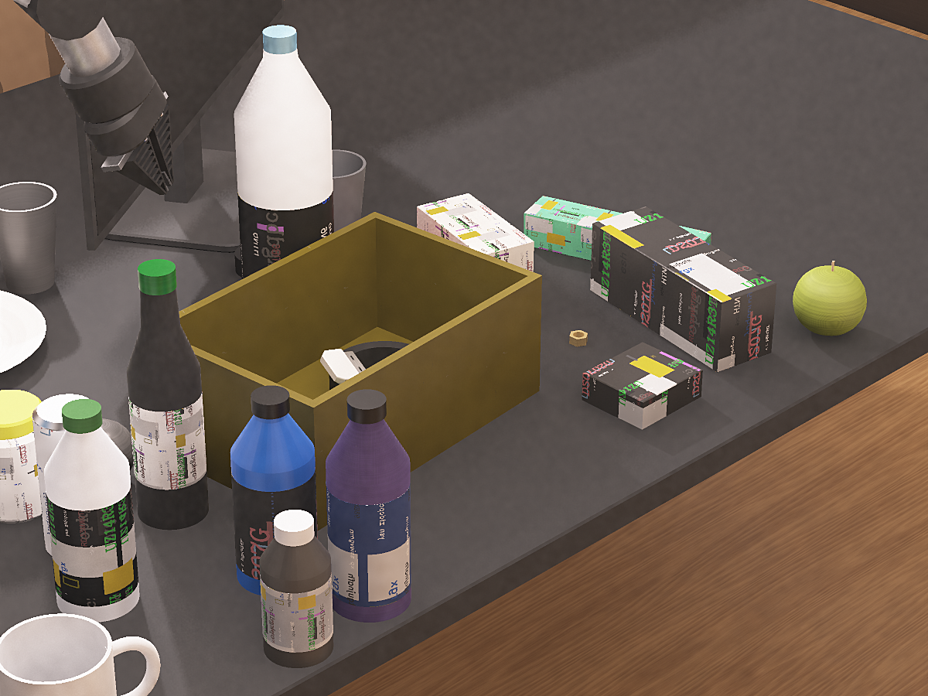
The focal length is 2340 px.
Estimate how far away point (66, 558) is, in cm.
181.7
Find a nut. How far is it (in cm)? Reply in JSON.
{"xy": [578, 338], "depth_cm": 222.4}
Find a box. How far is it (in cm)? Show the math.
Location: (642, 385)
Edges: (598, 365), (684, 405)
Span in pixels = √((684 - 598)² + (405 - 365)²) = 95 px
True span ≈ 8.6 cm
Depth = focal length · true span / span in pixels = 2340 · 8.6 / 95 = 211.8 cm
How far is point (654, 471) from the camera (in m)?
2.04
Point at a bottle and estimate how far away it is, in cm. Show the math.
Location: (369, 514)
Edges: (327, 506), (410, 504)
Span in pixels = √((410 - 327)² + (506 - 504)²) = 83 px
True span ≈ 6.4 cm
Depth = focal length · true span / span in pixels = 2340 · 6.4 / 83 = 180.4 cm
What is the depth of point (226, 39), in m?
2.51
